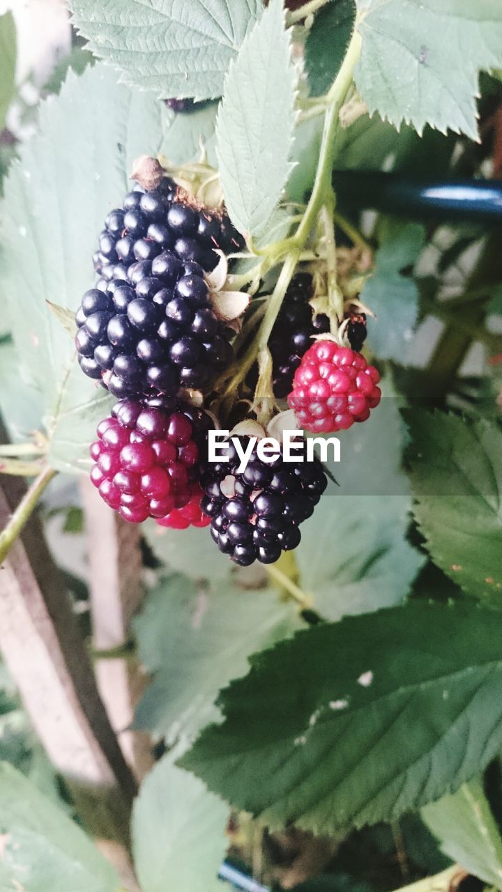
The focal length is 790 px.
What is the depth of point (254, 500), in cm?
12.4
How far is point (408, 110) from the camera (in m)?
0.13
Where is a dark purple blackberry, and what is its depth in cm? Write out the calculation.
Position in the image: (152, 331)
Endpoints: (75, 340), (222, 324)
Size in the image = sqrt((222 - 75)^2 + (340 - 324)^2) = 148 px
Physical size ≈ 2.2 cm
Distance = focal length * physical size / size in the image = 790 * 2.2 / 148 = 11.7 cm
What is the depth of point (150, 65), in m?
0.14
